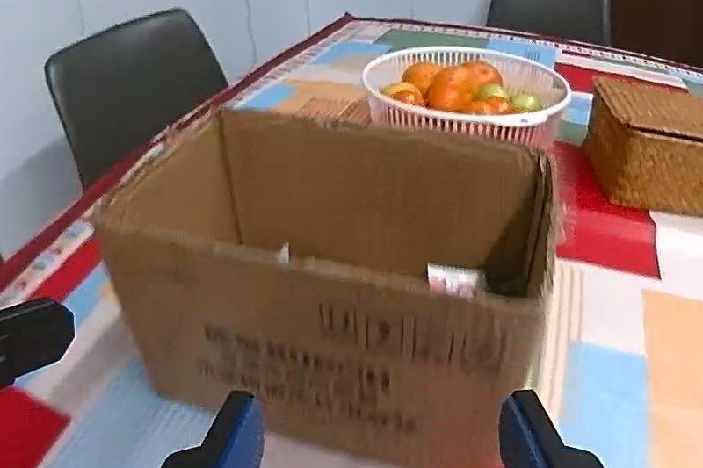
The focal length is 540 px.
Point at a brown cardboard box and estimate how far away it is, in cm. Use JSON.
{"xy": [356, 358], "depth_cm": 25.0}
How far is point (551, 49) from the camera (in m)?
1.013
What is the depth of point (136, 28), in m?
0.876
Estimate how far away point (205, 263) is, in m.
0.242
